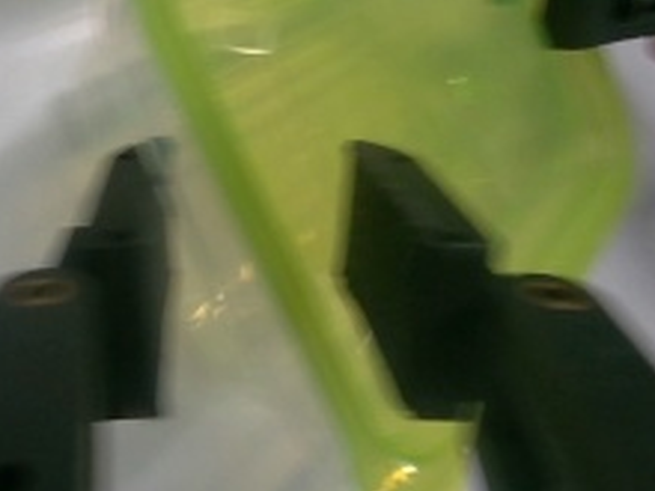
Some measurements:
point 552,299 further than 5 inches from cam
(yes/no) no
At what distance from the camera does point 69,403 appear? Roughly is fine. approximately 2 inches
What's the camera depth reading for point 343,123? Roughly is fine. approximately 7 inches
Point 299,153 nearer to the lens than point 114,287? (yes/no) no
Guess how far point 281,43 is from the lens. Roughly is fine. approximately 7 inches
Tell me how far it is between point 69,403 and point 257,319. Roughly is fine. approximately 4 inches
